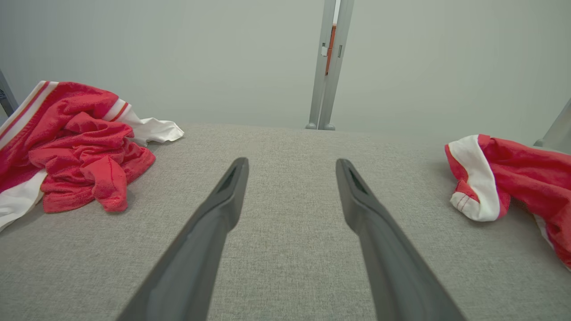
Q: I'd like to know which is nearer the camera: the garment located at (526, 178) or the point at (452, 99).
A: The garment located at (526, 178) is closest.
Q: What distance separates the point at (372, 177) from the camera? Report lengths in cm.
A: 30.4 centimetres, roughly.
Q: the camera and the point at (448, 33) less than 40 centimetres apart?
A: no
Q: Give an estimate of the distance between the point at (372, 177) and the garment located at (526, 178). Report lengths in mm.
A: roughly 175 millimetres
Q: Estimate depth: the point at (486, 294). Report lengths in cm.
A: About 18.0 centimetres.
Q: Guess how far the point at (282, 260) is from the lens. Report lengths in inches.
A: 7.8 inches, roughly.
